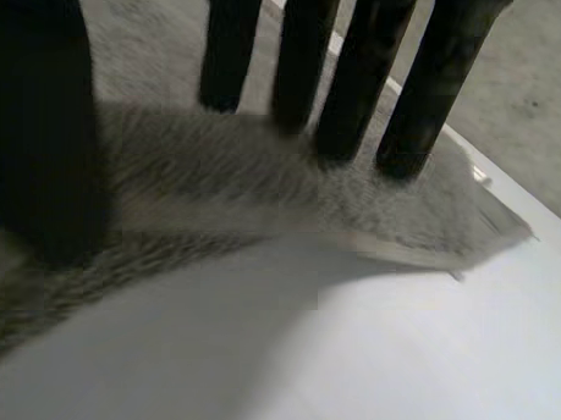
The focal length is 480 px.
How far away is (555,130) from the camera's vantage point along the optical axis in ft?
1.87

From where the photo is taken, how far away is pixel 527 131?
582 mm

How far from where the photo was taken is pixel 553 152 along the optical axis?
0.57 m

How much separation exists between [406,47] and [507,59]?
118 mm

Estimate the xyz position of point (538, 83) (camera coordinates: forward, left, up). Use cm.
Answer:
(56.9, -29.0, 14.3)

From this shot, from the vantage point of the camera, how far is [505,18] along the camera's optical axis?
0.57 metres

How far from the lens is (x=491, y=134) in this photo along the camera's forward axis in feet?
1.97

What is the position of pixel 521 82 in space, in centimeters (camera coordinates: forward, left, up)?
(57.6, -27.5, 14.7)

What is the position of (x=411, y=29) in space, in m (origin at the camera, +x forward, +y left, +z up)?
(0.622, -0.164, 0.227)

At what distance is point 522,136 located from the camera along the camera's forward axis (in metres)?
0.58

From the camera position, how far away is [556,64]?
0.56 metres

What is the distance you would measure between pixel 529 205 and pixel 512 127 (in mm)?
100

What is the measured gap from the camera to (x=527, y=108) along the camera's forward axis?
1.897ft

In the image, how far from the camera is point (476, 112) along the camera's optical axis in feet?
1.99
